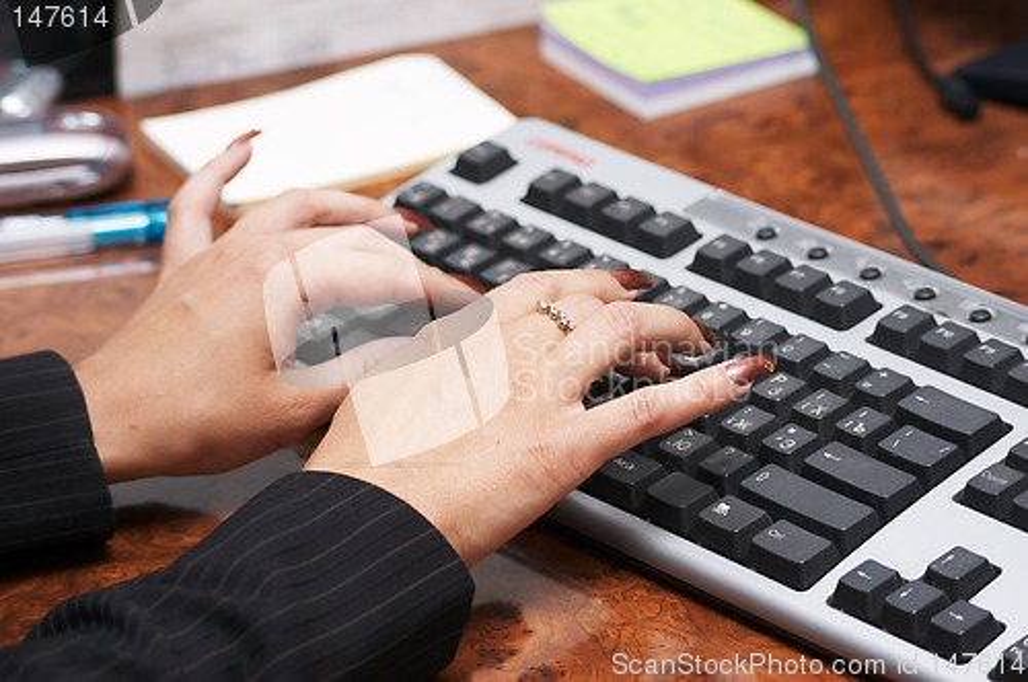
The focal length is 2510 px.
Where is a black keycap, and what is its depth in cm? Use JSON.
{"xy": [811, 506], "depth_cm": 75.0}
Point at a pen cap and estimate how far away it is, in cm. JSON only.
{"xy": [126, 222], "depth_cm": 98.6}
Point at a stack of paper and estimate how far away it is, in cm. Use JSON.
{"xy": [340, 126], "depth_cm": 104.8}
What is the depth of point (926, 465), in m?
0.76
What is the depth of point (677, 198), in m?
0.91
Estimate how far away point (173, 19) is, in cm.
109.5
